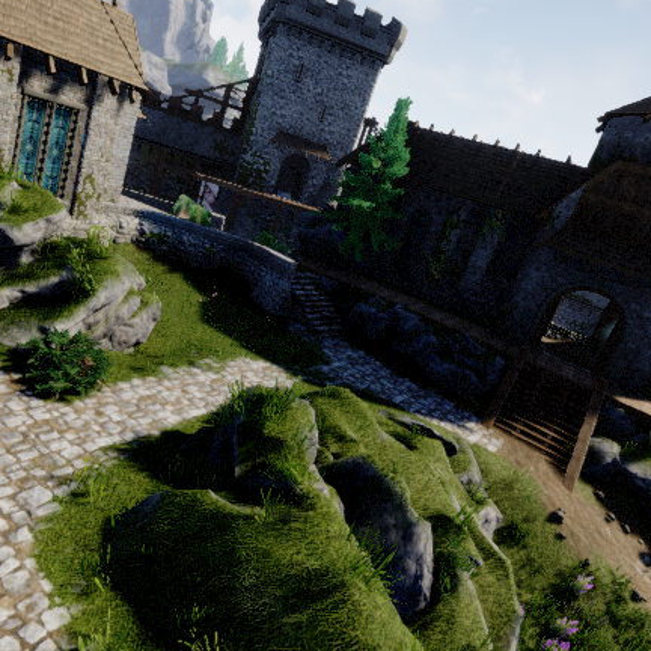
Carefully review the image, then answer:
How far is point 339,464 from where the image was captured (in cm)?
1099

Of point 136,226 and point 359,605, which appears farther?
point 136,226

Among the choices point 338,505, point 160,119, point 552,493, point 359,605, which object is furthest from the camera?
point 160,119

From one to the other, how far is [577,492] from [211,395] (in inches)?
503

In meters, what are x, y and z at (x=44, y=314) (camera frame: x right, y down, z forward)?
(-7.10, -0.31, 11.44)

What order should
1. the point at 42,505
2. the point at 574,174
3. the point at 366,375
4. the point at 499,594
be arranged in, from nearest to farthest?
the point at 42,505, the point at 499,594, the point at 366,375, the point at 574,174

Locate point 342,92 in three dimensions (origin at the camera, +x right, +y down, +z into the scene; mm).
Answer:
(1368, -21063, 42213)

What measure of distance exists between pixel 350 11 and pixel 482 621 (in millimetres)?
43010

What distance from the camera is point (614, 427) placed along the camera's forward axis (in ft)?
67.1

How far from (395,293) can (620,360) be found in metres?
10.3

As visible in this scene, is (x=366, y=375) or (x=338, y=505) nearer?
(x=338, y=505)

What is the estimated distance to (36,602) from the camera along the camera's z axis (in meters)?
6.09

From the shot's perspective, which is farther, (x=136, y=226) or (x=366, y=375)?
(x=136, y=226)

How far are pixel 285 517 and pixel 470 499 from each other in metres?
7.75

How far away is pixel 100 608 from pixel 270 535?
95.7 inches

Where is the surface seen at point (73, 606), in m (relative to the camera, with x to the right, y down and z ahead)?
(-3.33, 3.64, 6.27)

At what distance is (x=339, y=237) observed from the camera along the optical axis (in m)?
27.2

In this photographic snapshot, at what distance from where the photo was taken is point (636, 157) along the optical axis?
71.5 feet

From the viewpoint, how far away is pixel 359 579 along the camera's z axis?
6676mm

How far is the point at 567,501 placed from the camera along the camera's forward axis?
16923 millimetres

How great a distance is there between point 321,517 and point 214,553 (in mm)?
1806

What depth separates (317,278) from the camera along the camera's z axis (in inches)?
986

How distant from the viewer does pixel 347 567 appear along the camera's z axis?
7.06 meters
